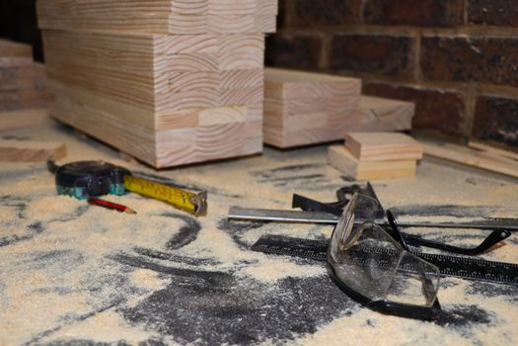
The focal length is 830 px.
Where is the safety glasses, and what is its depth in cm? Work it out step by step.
Position in the image: (381, 267)
Edges: (336, 224), (435, 317)
Span in the image = sqrt((435 - 336)^2 + (317 - 224)^2) = 136 px
True span ≈ 12.4 cm
Depth = focal length * true span / span in the image = 830 * 12.4 / 136 = 75.7 cm
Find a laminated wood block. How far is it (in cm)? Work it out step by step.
Position in the image: (158, 68)
Edges: (47, 60), (262, 76)
Span in the image = sqrt((262 - 47)^2 + (76 - 60)^2) = 216 px
True span ≈ 26.3 cm
Depth = focal length * true span / span in the image = 830 * 26.3 / 216 = 101.1 cm
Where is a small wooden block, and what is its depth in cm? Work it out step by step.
Position in the image: (368, 166)
Edges: (328, 159), (414, 174)
Span in the image = sqrt((414 - 328)^2 + (174 - 159)^2) = 87 px
True span ≈ 11.0 cm
Depth = focal length * true span / span in the image = 830 * 11.0 / 87 = 104.9 cm
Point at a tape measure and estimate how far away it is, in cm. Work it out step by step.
Position in the image: (120, 185)
Edges: (49, 169), (205, 201)
Span in the image = sqrt((205 - 49)^2 + (201 - 169)^2) = 159 px
True span ≈ 17.6 cm
Depth = focal length * true span / span in the image = 830 * 17.6 / 159 = 91.9 cm
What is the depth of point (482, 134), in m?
1.12
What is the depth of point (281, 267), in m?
0.79
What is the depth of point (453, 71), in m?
1.15
